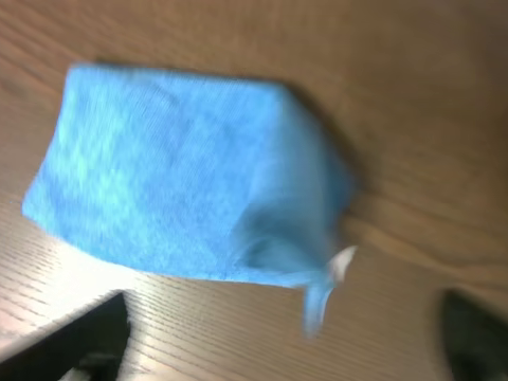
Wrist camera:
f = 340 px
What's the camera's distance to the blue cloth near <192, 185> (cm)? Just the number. 29.2
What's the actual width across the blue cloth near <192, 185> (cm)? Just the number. 24.6
